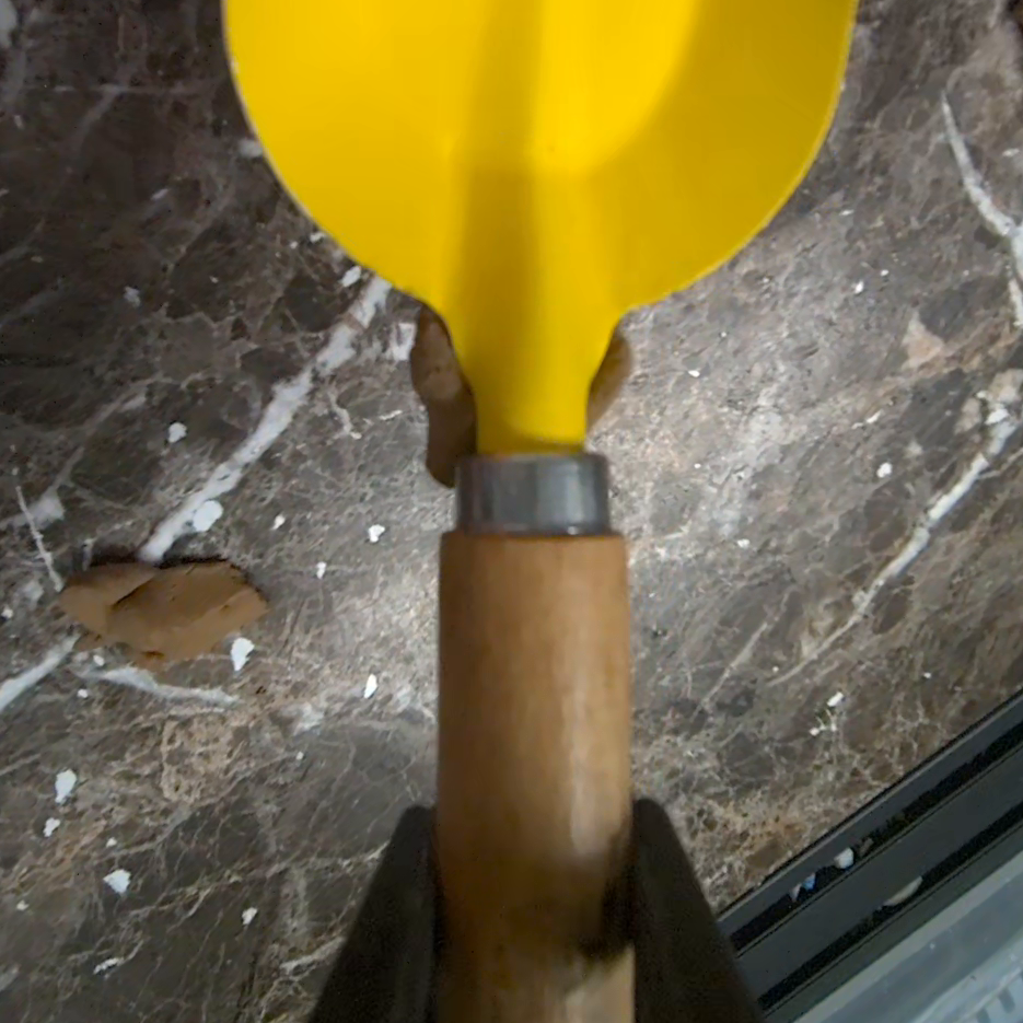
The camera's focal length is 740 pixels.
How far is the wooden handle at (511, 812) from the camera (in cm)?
7.7
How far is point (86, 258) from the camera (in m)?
0.165
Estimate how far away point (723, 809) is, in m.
0.236
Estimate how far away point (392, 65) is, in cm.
8.6
